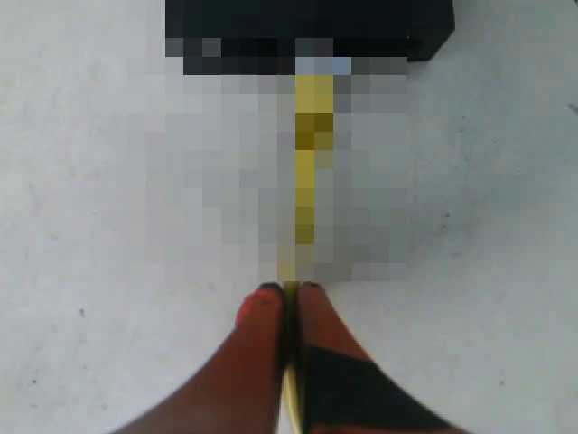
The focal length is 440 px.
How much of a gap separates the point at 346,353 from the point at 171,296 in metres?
0.074

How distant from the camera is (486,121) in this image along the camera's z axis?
0.146 metres

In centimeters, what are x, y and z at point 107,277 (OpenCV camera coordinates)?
(-5.6, 2.5, 14.0)

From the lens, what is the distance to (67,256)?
0.140m

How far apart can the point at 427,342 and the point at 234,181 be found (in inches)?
3.09

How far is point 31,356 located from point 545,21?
7.71 inches

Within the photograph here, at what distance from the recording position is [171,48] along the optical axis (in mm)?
147

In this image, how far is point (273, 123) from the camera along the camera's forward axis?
14.5cm

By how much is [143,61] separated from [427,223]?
0.106 metres

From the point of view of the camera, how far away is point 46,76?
0.146 meters

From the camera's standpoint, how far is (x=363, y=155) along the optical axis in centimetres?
14.4

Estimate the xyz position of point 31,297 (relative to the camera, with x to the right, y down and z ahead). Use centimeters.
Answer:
(-7.9, 3.1, 13.9)

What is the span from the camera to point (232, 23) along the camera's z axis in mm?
121

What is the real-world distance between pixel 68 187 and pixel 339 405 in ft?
0.373

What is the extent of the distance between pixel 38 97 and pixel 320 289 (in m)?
0.110

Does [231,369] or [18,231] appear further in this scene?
[18,231]

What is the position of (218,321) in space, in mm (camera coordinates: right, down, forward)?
(-22, 39, 138)

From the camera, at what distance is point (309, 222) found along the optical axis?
5.58 inches

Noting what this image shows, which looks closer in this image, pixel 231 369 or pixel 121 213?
pixel 231 369

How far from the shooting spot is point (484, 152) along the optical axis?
0.475 ft

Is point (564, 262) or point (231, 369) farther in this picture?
point (564, 262)
